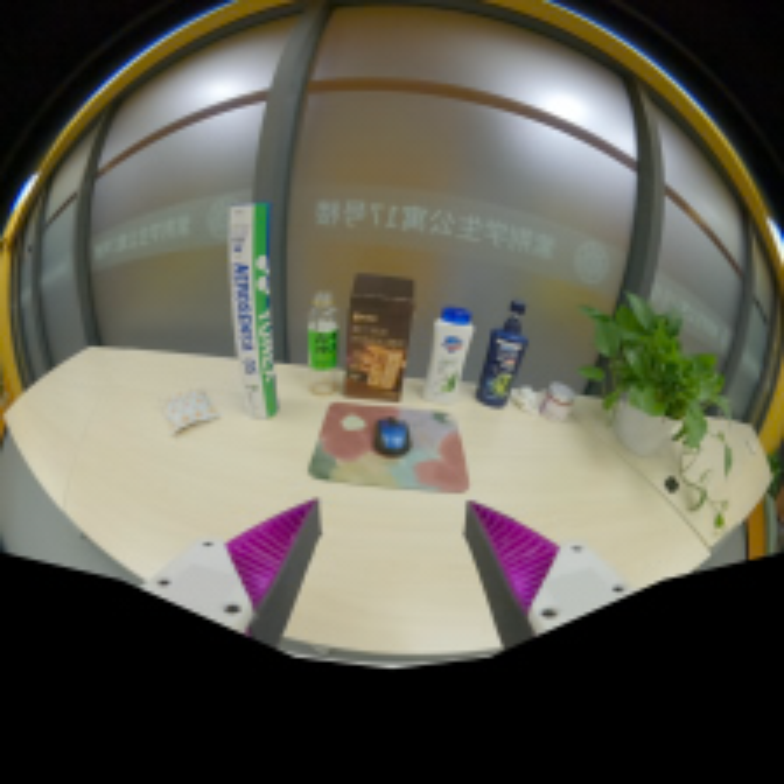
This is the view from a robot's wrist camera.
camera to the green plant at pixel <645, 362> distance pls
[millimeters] Roughly 463 millimeters.
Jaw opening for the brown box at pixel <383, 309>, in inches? Roughly 4.4 inches.
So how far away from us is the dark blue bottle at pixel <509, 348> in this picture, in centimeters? Roughly 58.5 centimeters.
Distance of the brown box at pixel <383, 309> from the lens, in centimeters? Roughly 53.4 centimeters.
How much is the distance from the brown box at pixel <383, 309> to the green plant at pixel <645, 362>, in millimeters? Roughly 550 millimeters.
